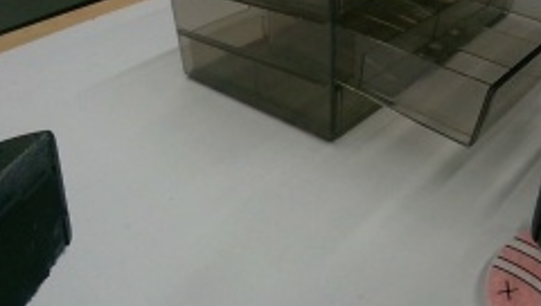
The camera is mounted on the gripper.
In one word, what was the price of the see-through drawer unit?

Unknown

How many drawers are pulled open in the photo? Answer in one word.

One

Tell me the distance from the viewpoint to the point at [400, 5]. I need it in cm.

The camera is 27.6 cm from the point at [400, 5].

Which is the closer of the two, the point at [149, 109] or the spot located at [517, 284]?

the spot located at [517, 284]

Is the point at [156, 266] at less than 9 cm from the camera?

No

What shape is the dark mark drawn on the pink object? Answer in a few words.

A small cross

